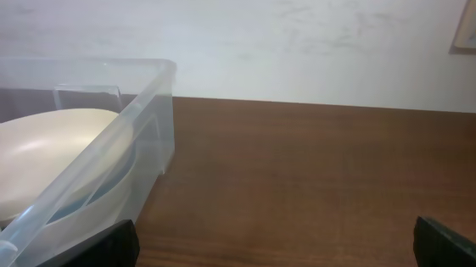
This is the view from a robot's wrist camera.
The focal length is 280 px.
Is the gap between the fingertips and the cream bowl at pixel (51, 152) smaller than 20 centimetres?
no
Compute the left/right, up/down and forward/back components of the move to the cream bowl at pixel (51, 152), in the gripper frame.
left by 28.5 centimetres; down by 9.8 centimetres; forward by 24.0 centimetres
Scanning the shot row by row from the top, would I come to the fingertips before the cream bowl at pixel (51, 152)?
no
